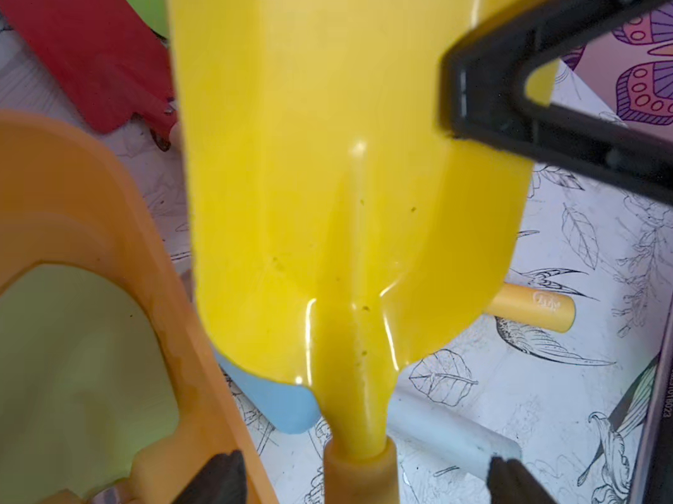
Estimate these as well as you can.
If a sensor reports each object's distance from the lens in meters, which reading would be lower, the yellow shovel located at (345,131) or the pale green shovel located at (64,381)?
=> the yellow shovel
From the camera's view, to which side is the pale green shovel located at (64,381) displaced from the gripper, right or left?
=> left
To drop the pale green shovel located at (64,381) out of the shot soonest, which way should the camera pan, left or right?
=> right
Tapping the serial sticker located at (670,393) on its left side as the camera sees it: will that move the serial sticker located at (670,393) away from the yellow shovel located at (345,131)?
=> yes
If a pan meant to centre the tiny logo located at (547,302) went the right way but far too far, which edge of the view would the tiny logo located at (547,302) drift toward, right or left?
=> left
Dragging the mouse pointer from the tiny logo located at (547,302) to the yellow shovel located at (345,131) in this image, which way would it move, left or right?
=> left
